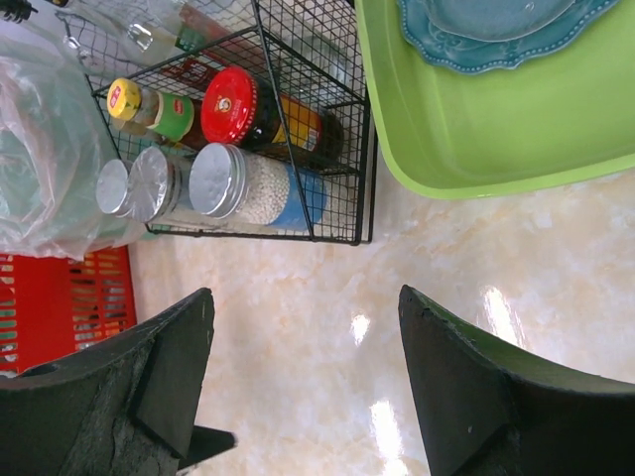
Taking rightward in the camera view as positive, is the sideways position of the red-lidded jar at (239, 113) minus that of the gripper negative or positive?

negative

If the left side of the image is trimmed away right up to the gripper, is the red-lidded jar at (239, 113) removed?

yes

